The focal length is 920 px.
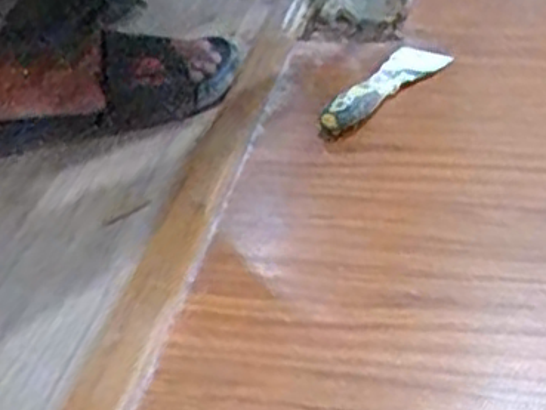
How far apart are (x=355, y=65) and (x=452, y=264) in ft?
1.02

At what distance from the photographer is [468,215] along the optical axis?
2.354ft

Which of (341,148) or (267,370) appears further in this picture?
(341,148)

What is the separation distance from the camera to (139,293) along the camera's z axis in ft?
2.20

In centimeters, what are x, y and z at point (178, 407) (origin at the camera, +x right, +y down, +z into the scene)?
(-5.9, 12.7, 58.2)

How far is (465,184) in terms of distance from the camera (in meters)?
0.76

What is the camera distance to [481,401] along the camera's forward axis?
1.864ft

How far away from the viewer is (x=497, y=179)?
75.9 centimetres

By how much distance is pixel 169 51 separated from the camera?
0.91 meters

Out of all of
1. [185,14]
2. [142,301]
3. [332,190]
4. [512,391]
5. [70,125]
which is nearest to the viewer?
[512,391]

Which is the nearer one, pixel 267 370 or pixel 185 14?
pixel 267 370

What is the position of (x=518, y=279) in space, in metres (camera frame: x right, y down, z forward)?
(0.175, 0.053, 0.648)

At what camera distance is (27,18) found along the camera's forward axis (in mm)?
835

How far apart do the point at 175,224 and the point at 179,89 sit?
0.683 feet

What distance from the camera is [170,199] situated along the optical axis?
0.78 m

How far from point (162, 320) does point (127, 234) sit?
11.9 centimetres

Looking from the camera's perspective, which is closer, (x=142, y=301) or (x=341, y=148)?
(x=142, y=301)

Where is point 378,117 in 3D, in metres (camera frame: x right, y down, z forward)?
(0.097, -0.081, 0.846)

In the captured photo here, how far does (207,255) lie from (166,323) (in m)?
0.07

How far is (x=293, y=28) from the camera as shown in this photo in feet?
3.45

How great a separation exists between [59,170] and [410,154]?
307mm

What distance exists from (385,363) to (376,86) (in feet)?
1.16

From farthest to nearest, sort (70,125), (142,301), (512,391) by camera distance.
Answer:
1. (70,125)
2. (142,301)
3. (512,391)
